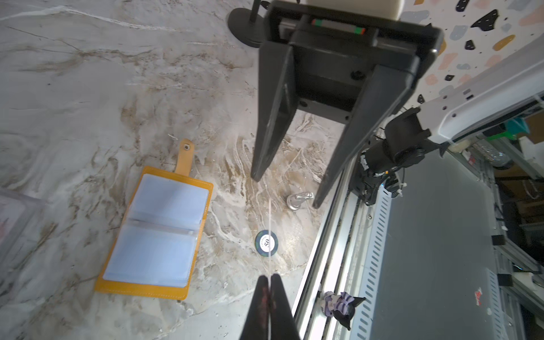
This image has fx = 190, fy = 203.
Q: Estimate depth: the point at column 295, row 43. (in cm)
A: 11.5cm
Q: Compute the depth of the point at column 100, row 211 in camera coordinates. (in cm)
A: 25.5cm
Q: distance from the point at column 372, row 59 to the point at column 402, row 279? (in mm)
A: 448mm
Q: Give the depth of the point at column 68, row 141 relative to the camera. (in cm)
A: 26.9cm
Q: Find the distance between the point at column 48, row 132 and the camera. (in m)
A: 0.264m
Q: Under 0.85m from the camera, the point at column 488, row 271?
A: Yes
